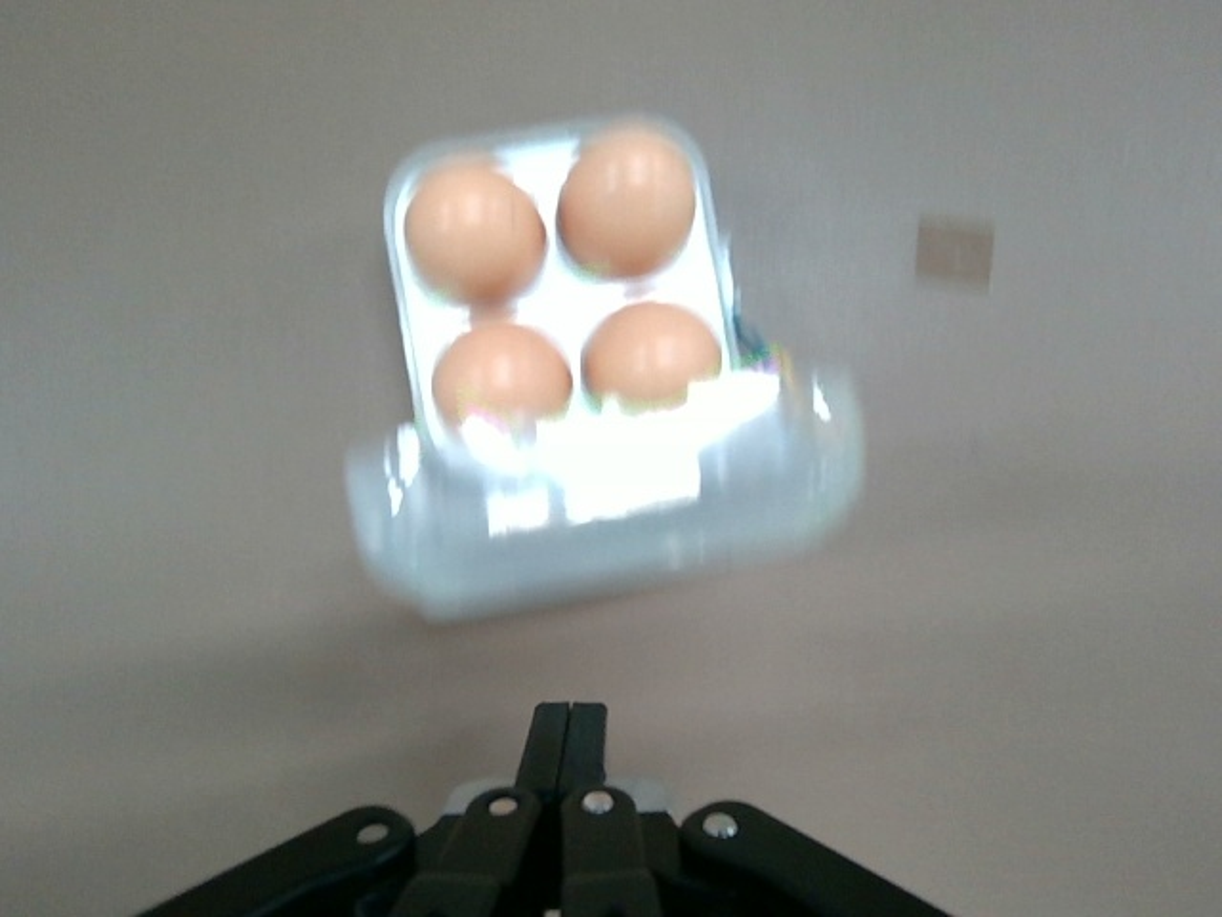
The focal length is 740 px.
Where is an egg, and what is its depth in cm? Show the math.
Location: (625, 211)
Endpoints: (626, 127), (626, 276)
Span in the image = 276 − 127 = 149 px
True span ≈ 4.2 cm
Distance from the camera = focal length × true span / span in the image = 740 × 4.2 / 149 = 20.9 cm
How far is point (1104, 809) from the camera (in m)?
0.276
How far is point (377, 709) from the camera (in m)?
0.256
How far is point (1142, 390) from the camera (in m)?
0.277
